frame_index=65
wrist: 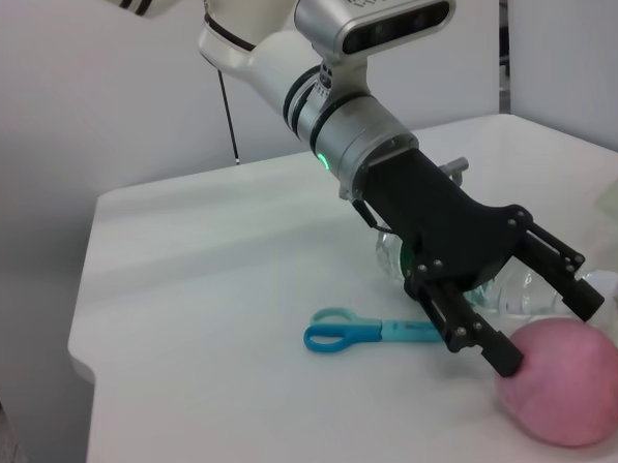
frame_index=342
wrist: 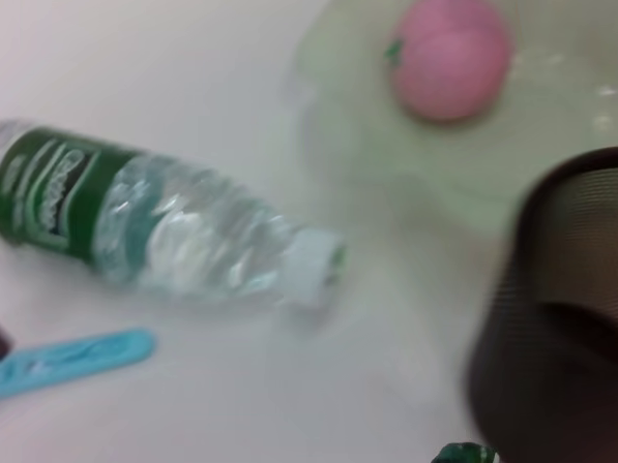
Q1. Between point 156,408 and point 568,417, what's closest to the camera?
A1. It's point 568,417.

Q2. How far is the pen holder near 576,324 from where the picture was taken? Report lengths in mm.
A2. 270 mm from the camera.

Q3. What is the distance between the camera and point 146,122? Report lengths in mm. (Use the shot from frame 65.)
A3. Close to 844 mm.

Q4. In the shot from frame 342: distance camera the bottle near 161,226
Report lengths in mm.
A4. Looks like 259 mm.

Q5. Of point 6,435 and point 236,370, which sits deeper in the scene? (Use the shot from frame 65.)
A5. My answer is point 6,435.

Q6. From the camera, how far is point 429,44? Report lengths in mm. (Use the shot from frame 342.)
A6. 314 mm.

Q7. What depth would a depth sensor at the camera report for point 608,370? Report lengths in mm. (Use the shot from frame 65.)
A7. Looks like 305 mm.

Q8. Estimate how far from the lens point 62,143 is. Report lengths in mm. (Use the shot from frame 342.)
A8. Point 62,143 sits about 279 mm away.

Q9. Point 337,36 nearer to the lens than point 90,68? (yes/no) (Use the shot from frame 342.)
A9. yes

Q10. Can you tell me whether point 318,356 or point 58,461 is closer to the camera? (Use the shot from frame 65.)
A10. It looks like point 318,356 is nearer.

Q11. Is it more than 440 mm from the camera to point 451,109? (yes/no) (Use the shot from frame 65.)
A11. yes

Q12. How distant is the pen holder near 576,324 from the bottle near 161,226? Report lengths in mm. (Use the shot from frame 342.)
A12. Estimated: 181 mm.

